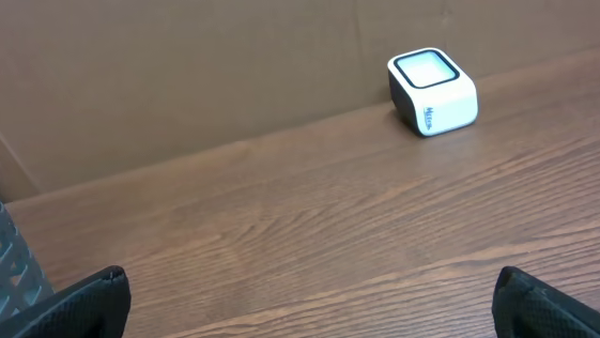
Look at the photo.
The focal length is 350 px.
1. Is the spot at pixel 251,174 located more distant from the camera compared to the spot at pixel 244,119? Format: JSON
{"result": false}
2. Distance from camera to the spot at pixel 28,331: does it exceed 30 mm? Format: JSON
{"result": true}
3. How much distance separates the camera from the spot at pixel 208,265, in millimetres? Format: JSON
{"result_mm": 367}
4. How far back from the lens is the spot at pixel 62,259, in millimetres? Format: JSON
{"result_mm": 442}
5. Report the depth value at the spot at pixel 303,295. (Unit: millimetres) Format: JSON
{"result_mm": 306}
6. How far from the spot at pixel 28,331 is the spot at pixel 251,174, in millimetres? Format: JSON
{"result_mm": 451}
7. Checking: how far is the spot at pixel 182,269 from my camera right now, in millimetres? Format: JSON
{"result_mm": 372}
8. Tell me the distance between the spot at pixel 244,119 and the spot at pixel 303,295. (Unit: millimetres) Format: JSON
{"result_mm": 398}
